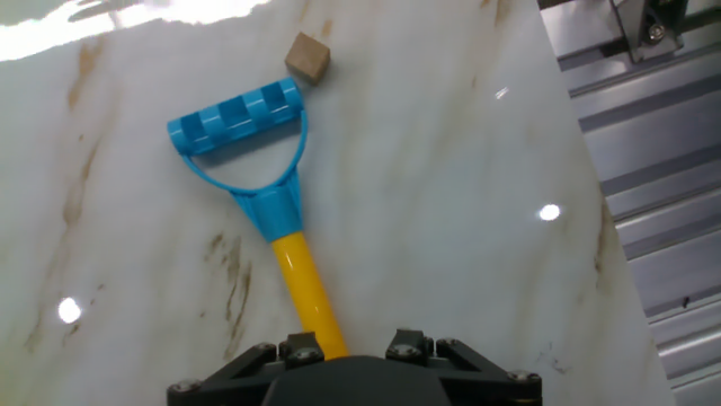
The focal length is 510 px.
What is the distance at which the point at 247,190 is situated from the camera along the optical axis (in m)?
0.284

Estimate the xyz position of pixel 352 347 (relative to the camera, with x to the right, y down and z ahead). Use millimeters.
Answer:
(-7, 87, 298)

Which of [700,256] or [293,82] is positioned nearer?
[293,82]

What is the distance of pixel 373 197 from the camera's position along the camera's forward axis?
302 mm

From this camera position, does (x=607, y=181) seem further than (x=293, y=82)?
Yes

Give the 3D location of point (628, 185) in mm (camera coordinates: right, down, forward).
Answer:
(158, -8, 307)

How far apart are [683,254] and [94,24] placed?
377 mm

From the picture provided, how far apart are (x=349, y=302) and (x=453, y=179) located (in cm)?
9.5

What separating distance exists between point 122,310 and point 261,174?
113 millimetres

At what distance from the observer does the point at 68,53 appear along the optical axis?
30.3 cm

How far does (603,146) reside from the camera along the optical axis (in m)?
0.307

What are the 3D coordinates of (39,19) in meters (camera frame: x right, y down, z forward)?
(-0.193, -0.106, 0.303)

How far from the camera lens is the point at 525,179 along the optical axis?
0.998 ft

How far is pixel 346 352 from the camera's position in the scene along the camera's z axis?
0.922ft

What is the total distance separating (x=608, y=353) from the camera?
0.985ft

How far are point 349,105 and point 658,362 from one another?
9.35 inches

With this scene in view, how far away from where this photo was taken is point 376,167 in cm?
30.3

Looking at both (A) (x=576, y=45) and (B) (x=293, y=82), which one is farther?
(A) (x=576, y=45)

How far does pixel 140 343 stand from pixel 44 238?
8.3cm

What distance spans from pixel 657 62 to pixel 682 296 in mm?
141

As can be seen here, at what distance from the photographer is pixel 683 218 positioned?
0.306m
